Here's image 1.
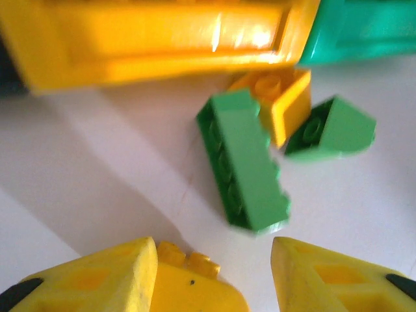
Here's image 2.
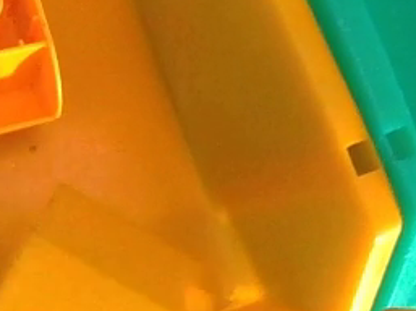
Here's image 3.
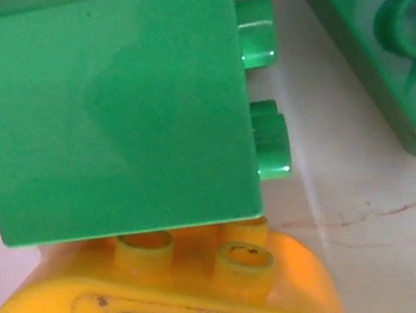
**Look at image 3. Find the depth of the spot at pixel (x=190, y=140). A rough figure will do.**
Roughly 0.06 m.

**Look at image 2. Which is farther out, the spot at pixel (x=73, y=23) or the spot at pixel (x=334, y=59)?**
The spot at pixel (x=73, y=23).

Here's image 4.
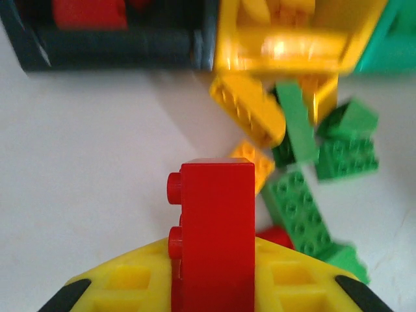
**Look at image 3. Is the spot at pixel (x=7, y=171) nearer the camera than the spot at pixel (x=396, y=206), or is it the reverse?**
The spot at pixel (x=7, y=171).

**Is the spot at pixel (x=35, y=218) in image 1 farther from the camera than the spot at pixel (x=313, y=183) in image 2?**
No.

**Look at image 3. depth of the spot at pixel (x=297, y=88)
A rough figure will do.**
Roughly 0.09 m.

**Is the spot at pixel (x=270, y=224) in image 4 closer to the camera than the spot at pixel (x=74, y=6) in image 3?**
No.

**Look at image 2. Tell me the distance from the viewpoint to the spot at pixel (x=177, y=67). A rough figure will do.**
Roughly 0.20 m.

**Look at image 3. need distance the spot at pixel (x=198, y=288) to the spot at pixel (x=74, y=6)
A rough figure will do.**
Roughly 0.04 m.

